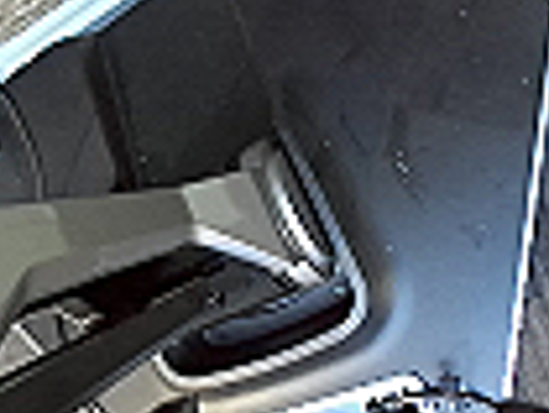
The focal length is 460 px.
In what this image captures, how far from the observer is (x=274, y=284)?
345 millimetres

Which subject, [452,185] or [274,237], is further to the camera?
[452,185]

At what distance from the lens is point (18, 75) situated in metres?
0.551

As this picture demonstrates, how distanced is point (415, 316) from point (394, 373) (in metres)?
0.052

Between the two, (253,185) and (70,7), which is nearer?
(253,185)

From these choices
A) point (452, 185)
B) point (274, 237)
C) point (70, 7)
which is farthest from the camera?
point (70, 7)

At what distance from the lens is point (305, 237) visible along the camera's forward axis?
1.123 ft

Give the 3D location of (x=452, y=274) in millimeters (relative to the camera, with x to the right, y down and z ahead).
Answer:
(145, 55, 374)

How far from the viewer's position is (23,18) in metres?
0.719

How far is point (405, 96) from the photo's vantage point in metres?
0.390

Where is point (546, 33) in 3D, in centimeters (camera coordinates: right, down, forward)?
(21.1, -13.4, 35.4)

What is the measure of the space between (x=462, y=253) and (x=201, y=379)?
257 millimetres

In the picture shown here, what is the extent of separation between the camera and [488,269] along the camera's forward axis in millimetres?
365

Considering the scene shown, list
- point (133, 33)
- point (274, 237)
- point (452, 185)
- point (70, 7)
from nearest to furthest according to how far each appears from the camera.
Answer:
1. point (274, 237)
2. point (452, 185)
3. point (133, 33)
4. point (70, 7)

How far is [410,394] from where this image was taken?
382 mm

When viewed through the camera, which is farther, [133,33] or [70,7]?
[70,7]

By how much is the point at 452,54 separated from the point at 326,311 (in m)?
0.252

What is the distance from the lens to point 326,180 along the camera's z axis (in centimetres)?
41.1

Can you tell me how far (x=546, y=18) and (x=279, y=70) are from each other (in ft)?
0.725

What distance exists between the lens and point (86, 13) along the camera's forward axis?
73.3 centimetres

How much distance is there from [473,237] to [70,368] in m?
0.314

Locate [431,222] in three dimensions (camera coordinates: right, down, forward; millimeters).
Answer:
(130, 13, 381)

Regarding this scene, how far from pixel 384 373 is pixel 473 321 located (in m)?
0.086
